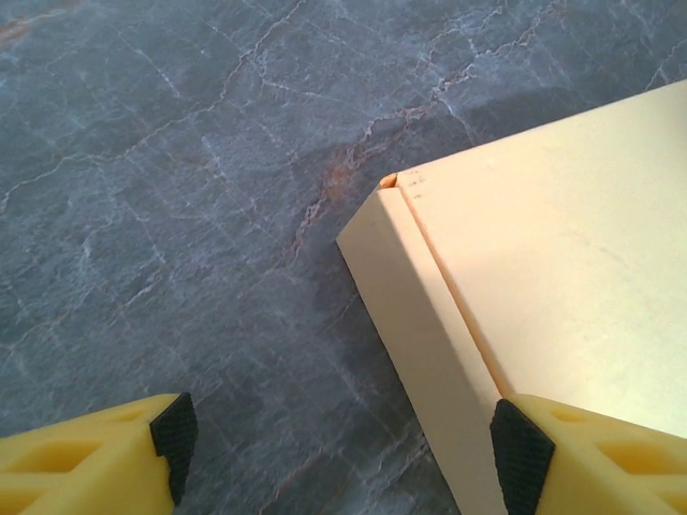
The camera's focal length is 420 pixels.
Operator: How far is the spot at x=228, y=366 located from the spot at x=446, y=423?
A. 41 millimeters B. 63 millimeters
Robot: B
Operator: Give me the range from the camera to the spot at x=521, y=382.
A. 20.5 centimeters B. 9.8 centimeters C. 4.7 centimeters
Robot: B
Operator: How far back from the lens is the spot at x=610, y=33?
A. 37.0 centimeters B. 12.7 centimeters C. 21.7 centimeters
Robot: C
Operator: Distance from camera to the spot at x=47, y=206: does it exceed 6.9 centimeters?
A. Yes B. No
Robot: A
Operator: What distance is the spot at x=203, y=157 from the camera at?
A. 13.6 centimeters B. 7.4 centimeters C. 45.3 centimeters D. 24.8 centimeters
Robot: A
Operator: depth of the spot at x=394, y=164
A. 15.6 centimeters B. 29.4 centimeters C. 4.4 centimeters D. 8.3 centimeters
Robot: A
